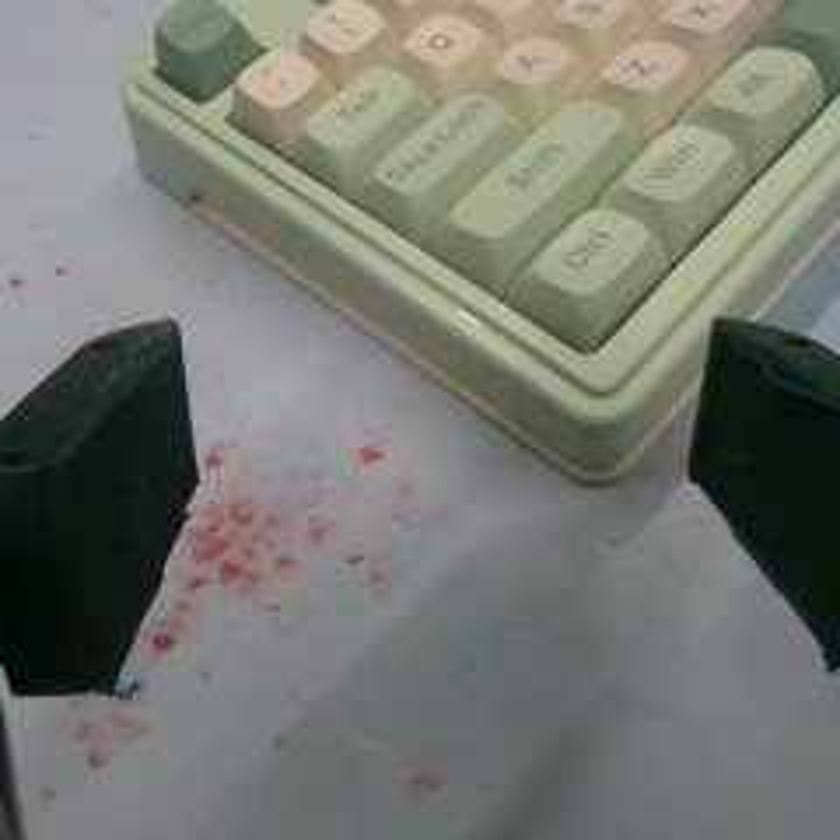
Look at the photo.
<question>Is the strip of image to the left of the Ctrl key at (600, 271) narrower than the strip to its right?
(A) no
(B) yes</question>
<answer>A</answer>
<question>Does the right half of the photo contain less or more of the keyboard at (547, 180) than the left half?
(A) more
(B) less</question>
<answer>A</answer>
